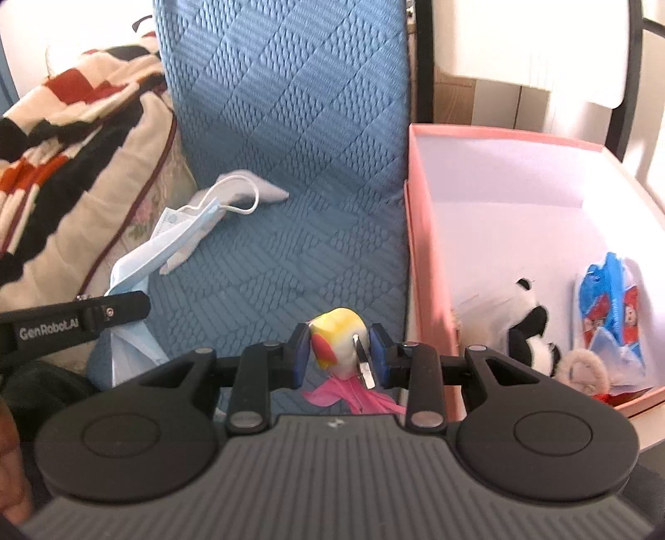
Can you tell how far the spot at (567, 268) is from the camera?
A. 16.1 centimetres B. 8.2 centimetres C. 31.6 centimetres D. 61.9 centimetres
C.
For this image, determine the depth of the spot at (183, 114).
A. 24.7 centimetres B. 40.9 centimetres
B.
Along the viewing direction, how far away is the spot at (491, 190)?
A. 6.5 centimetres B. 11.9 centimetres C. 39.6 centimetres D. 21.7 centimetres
C.
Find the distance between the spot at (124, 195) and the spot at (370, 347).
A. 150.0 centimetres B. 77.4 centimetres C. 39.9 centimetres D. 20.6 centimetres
C.
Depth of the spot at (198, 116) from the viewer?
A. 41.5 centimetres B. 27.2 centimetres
A.
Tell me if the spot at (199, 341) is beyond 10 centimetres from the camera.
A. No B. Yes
B.
